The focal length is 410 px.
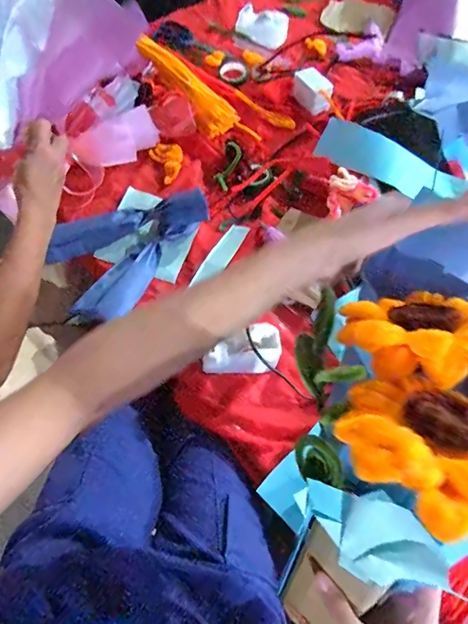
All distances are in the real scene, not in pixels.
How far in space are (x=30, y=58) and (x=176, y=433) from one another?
0.523m

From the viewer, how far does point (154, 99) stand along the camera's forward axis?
0.674 metres

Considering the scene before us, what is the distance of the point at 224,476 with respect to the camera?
19.42 inches

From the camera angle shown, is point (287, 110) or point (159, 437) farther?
point (287, 110)

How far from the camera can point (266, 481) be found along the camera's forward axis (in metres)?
0.493

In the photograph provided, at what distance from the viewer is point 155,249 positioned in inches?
24.32

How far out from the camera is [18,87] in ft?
1.756

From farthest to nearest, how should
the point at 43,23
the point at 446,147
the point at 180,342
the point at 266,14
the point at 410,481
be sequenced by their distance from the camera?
1. the point at 266,14
2. the point at 446,147
3. the point at 43,23
4. the point at 180,342
5. the point at 410,481

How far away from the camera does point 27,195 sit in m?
0.494

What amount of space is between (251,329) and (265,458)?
162 mm

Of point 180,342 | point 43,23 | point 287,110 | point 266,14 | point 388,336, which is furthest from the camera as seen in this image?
point 266,14

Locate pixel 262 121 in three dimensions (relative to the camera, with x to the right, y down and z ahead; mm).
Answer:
(52, -342, 741)

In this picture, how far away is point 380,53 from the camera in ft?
2.629

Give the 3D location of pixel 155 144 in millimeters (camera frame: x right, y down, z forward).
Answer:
(-133, -286, 702)

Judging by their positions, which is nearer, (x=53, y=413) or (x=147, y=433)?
(x=53, y=413)

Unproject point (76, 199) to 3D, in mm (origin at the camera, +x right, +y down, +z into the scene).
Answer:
(-247, -176, 644)

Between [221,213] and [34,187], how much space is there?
10.93 inches

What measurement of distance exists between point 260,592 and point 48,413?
0.927 ft

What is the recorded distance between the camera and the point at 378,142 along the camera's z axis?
26.53 inches

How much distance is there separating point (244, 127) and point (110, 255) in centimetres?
33.2

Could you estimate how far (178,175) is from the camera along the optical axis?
2.274ft

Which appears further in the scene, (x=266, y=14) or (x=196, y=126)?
(x=266, y=14)

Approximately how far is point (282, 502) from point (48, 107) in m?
0.581
